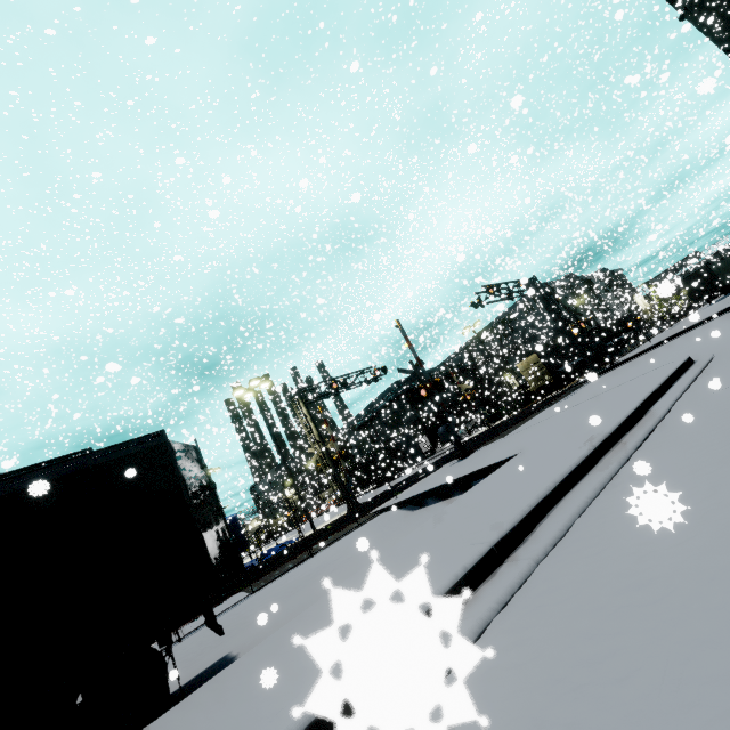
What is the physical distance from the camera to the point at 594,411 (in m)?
9.00

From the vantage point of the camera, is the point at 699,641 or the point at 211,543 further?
the point at 211,543

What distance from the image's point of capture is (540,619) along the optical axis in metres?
2.59

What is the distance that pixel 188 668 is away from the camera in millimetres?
7840

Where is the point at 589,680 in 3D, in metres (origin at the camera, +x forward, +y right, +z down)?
(1.89, 1.16, 1.63)

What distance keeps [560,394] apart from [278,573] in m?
22.6

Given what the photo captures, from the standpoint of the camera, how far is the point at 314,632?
3992 mm

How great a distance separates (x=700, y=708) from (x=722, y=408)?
5.01 metres

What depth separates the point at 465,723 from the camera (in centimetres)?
205

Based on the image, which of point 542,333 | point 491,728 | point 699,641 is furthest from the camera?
point 542,333

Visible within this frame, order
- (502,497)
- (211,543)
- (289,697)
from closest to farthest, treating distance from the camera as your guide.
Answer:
(289,697) < (502,497) < (211,543)

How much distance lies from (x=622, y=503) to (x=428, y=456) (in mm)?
46479

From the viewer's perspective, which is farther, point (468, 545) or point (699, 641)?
point (468, 545)

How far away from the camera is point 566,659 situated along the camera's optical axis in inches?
83.0

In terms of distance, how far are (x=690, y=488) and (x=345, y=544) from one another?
9.97m

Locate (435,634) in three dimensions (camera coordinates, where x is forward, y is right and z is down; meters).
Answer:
(0.21, 0.04, 0.16)

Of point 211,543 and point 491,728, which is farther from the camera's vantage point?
point 211,543

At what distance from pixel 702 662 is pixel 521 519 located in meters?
2.46

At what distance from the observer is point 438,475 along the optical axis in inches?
590

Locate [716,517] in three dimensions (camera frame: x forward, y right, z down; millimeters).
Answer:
(2646, 2551, 1104)

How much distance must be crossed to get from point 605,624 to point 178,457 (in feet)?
20.9

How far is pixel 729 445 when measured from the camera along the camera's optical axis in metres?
3.69

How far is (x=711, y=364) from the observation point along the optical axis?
843 cm
